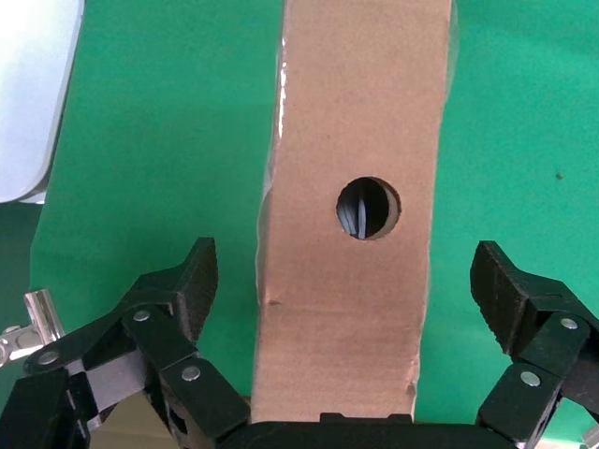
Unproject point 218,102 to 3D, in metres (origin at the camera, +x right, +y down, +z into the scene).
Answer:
(-0.070, -0.106, 0.359)

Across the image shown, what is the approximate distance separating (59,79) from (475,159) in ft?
1.233

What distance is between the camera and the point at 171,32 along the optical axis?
0.359 m

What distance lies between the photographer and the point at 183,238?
0.364 metres

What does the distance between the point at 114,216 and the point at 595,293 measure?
43.8 cm

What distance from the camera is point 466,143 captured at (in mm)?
360

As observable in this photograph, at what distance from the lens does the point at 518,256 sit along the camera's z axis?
0.356 m

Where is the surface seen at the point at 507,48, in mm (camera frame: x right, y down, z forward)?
(194, -165, 370)

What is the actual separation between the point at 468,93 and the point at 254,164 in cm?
20.3

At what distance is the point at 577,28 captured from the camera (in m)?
0.366

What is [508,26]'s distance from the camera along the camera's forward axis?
370 mm

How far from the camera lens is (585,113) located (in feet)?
1.181

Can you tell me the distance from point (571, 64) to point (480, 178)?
14.0 cm

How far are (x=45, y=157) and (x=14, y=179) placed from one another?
0.109ft

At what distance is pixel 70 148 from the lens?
0.362 m

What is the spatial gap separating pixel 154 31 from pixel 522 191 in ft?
1.163

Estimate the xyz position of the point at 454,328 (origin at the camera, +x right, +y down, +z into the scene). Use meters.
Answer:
(0.138, 0.093, 0.356)

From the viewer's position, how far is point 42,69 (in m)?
0.367
